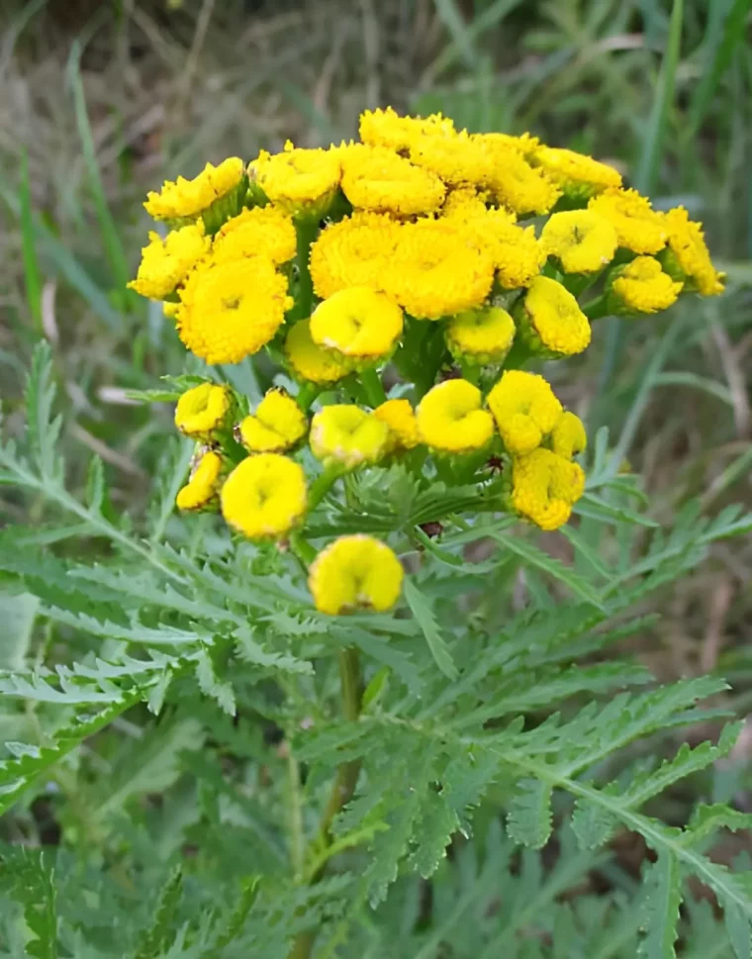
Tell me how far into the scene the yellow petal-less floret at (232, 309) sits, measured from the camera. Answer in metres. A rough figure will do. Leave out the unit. 0.14
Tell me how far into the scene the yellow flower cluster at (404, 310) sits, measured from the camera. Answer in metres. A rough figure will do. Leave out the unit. 0.14
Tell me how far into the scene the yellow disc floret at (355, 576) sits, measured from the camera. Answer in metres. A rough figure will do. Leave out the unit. 0.13
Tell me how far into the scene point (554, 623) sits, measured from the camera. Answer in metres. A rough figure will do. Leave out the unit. 0.15
